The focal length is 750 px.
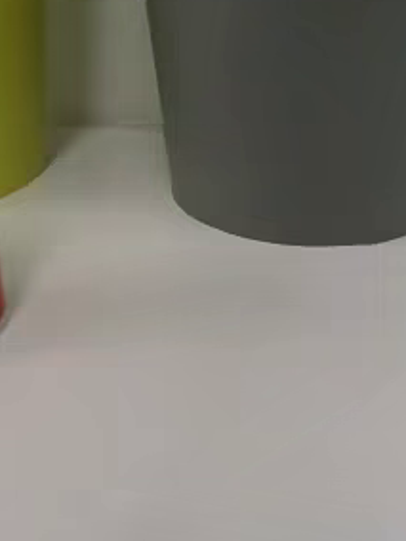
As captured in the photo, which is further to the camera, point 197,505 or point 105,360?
point 105,360

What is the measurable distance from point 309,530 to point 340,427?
0.046 m

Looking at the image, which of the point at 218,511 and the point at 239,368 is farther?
the point at 239,368

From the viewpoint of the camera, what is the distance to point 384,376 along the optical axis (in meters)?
0.273

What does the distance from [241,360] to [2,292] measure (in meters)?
0.100

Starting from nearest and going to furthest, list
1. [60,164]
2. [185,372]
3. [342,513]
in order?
[342,513] → [185,372] → [60,164]

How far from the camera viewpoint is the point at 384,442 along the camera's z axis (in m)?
0.243

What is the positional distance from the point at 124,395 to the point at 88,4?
327 millimetres

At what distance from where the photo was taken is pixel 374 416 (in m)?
0.254

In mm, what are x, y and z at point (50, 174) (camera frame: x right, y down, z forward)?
(-93, -59, 458)

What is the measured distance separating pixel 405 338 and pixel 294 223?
9.0 cm

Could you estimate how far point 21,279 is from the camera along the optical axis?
340 mm

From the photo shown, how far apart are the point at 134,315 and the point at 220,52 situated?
0.402 ft

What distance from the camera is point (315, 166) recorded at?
343mm

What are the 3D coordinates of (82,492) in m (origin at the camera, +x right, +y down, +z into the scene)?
(-0.036, 0.066, 0.225)

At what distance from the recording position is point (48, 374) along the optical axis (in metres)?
0.277

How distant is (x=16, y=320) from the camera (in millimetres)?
309

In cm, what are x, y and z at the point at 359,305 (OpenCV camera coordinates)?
(6.6, 1.5, 31.7)

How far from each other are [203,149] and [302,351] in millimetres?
125

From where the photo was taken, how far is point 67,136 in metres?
0.523

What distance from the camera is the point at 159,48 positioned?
14.46 inches

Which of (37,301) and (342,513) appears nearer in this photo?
(342,513)

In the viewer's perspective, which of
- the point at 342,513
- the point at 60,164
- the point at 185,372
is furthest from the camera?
the point at 60,164
